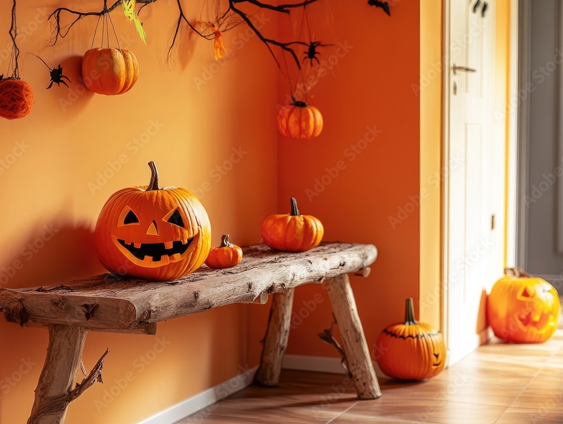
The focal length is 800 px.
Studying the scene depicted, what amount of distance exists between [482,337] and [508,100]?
1.36m

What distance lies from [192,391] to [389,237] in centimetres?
105

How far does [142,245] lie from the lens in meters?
2.17

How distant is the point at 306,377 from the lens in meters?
3.38

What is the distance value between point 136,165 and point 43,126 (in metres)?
0.44

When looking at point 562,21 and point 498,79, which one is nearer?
point 498,79

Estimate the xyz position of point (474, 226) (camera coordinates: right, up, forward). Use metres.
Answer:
(0.94, -0.07, 3.91)

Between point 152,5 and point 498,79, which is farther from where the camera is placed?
point 498,79

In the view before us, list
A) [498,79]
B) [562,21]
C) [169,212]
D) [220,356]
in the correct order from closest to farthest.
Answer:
[169,212] → [220,356] → [498,79] → [562,21]

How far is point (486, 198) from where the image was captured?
4103 millimetres

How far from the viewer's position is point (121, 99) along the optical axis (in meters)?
2.49

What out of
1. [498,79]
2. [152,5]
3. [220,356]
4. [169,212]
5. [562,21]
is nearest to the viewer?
[169,212]

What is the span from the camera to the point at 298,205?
3.52 meters

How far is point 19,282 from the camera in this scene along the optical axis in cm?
212

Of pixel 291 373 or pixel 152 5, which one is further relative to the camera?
pixel 291 373

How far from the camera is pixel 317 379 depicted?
3.36 meters

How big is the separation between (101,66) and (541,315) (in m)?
2.60

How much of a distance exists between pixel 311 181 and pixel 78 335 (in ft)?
5.55

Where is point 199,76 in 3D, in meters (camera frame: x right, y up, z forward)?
(-0.30, 0.50, 2.91)

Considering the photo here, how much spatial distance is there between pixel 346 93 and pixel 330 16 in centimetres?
34

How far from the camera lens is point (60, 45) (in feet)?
7.31

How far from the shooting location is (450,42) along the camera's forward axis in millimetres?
3490

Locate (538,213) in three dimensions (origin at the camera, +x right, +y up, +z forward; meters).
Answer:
(1.68, -0.01, 5.22)
